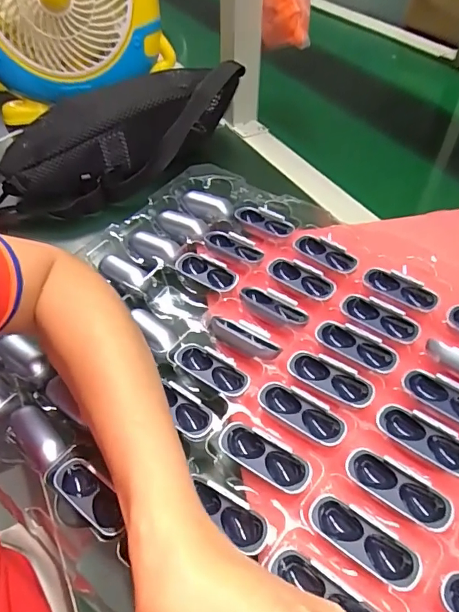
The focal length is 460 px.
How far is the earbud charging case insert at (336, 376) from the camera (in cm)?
31.5
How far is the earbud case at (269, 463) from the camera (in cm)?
28.4
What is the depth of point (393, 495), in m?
0.256
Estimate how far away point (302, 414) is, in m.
0.293
